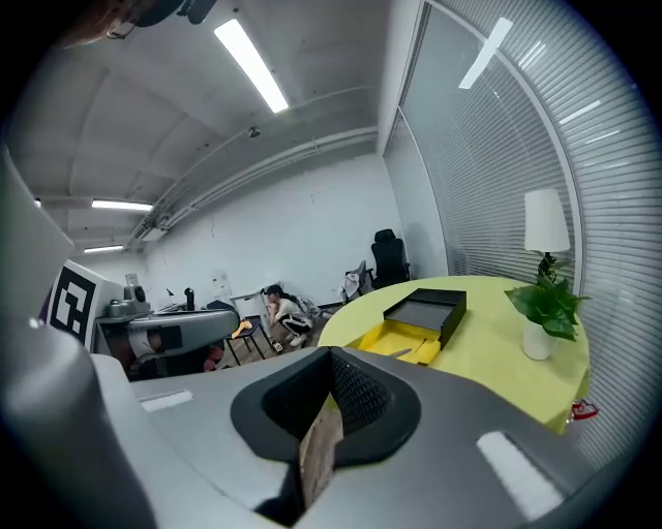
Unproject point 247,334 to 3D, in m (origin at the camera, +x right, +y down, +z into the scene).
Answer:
(-0.902, 0.736, 1.500)

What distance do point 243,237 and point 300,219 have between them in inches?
50.83

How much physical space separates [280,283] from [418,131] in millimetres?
3027

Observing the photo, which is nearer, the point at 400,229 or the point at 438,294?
the point at 438,294

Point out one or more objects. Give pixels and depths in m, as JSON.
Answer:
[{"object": "box", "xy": [412, 322], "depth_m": 0.419}]

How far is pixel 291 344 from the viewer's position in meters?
1.80

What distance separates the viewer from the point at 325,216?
268.2 centimetres

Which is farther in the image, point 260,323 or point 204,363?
point 260,323

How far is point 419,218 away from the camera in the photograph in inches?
63.62

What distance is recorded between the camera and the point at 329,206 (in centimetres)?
264.8

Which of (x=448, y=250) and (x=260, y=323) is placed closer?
(x=448, y=250)

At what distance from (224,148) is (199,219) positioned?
6.296 ft

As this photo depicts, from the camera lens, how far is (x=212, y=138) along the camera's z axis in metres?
2.02

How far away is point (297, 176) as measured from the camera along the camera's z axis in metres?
2.68

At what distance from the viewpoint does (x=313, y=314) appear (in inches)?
77.22

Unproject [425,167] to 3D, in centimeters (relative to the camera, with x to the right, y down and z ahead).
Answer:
(85.9, -89.8, 115.7)

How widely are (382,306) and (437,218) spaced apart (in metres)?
1.09

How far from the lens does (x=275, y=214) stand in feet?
9.23
